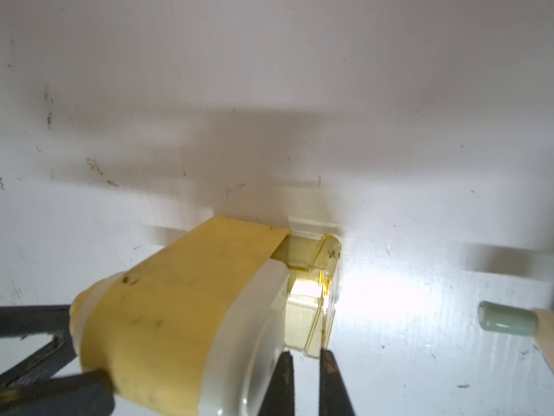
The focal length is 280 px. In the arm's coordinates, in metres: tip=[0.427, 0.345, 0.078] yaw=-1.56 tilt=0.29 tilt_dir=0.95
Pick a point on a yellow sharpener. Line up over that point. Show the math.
Yellow sharpener: at (177, 330)
Going straight down, the gripper lands at: (331, 277)
Offset right in the picture ≈ -0.040 m
Offset up in the picture ≈ 0.016 m (as if seen from straight overhead; perspective puts the point's pixel below the landing spot)
Picture right, in the arm's axes = (cos(yaw), sin(yaw)) = (cos(-1.56), sin(-1.56)) = (0.011, -1.000)
Picture up, in the arm's axes = (-sin(yaw), cos(yaw)) = (1.000, 0.011)
Move = offset right · picture right + offset up · picture up = -0.040 · (0.011, -1.000) + 0.016 · (1.000, 0.011) = (0.016, 0.040) m
Goal = tip + move = (0.427, 0.345) + (0.016, 0.040) = (0.443, 0.385) m
Distance to move = √(0.016² + 0.040²) = 0.043 m
Lined up before the move (within 0.02 m)? 0.043 ≥ 0.02, so no
